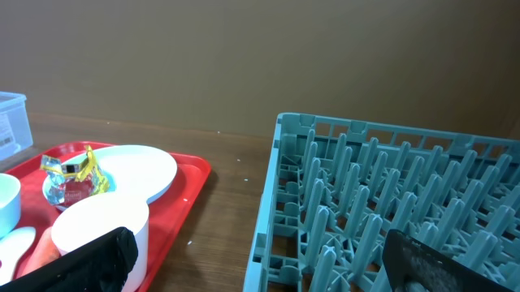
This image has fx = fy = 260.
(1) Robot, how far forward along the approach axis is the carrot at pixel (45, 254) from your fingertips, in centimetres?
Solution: 13.3 cm
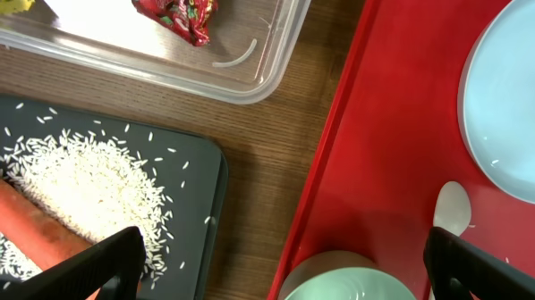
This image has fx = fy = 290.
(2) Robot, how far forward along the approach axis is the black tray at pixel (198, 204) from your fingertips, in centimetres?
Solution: 11.7 cm
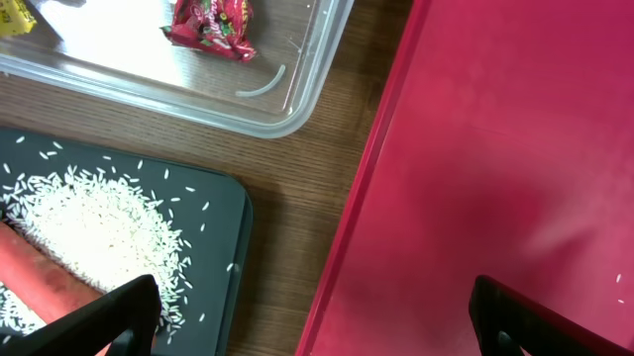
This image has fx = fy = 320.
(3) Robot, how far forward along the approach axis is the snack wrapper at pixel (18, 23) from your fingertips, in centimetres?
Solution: 14.0 cm
